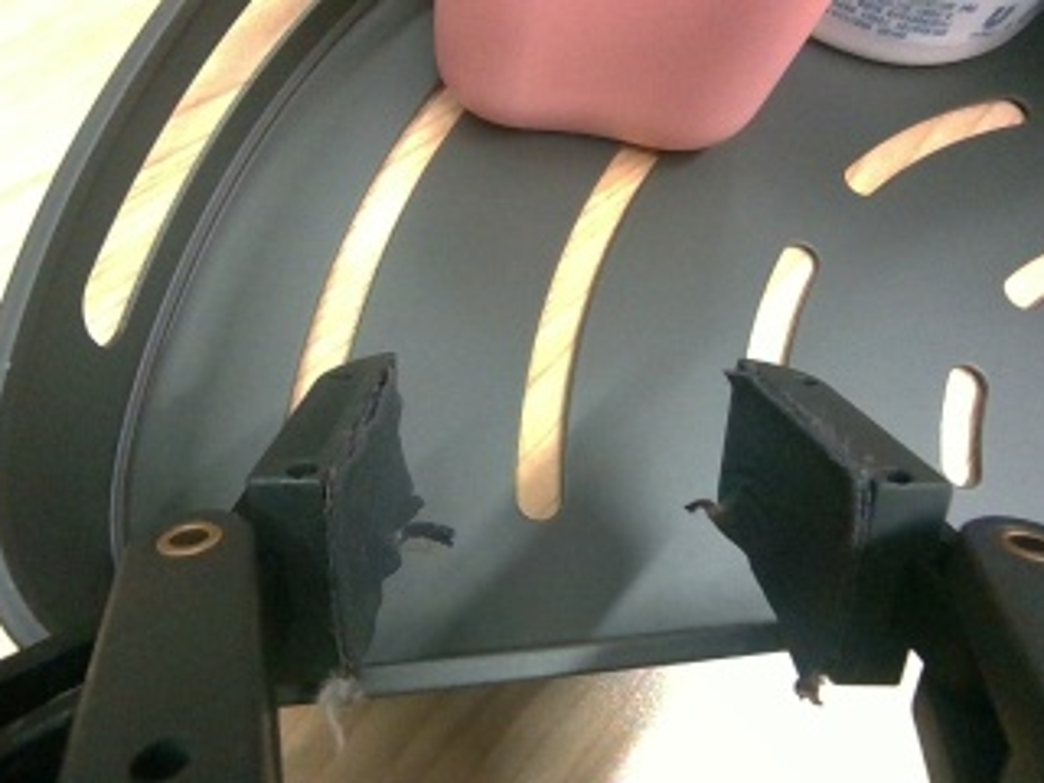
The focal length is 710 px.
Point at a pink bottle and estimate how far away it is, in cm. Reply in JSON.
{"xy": [641, 73], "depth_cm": 12.7}
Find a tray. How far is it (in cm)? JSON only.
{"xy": [122, 432], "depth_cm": 11.5}
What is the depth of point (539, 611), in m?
0.12
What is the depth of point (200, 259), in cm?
12.9
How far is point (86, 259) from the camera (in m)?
0.10
